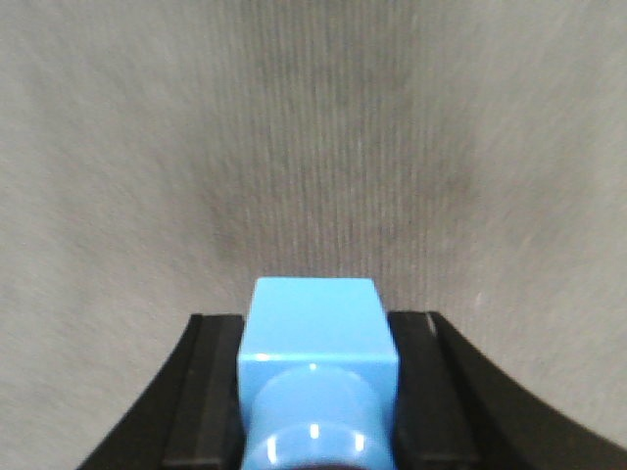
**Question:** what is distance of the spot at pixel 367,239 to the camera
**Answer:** About 16.0 cm.

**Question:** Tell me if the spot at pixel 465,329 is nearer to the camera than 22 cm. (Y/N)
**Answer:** Y.

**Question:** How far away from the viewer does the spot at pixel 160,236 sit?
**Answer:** About 16.3 cm.

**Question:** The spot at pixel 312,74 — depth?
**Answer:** About 15.0 cm.

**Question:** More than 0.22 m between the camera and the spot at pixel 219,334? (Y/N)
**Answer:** N.

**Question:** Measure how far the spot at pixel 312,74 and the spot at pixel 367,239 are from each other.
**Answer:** About 5.5 cm.

